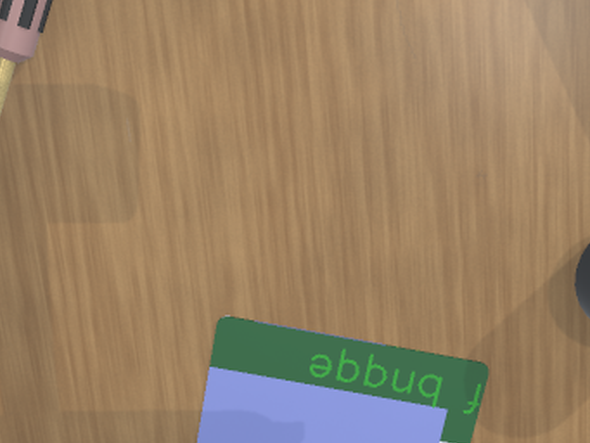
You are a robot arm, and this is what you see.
Quick one: depth of the spot at 177,220?
Answer: 0.201 m
what is distance of the card at pixel 338,414 to the camera
Answer: 0.212 m
How far from the camera would you say the spot at 526,213 is?
Answer: 0.197 m
